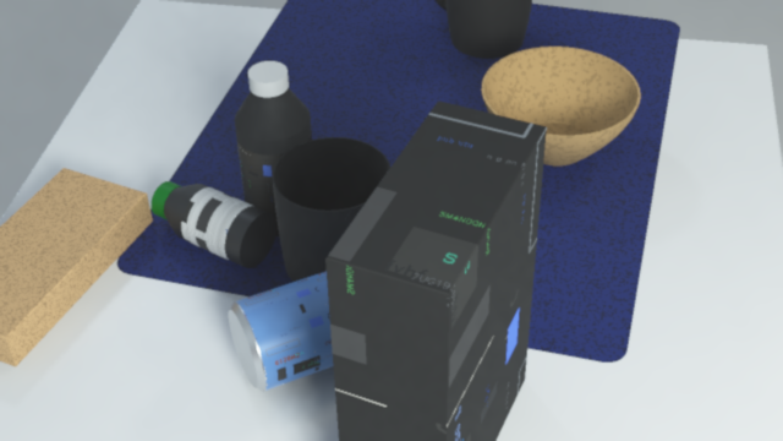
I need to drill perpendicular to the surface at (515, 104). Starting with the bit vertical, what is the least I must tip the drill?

53°

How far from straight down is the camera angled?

49°

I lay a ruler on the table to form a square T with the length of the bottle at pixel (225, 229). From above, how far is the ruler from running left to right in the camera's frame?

56°

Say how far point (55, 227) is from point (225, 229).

14 cm

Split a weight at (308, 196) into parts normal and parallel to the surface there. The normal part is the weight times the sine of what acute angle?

2°

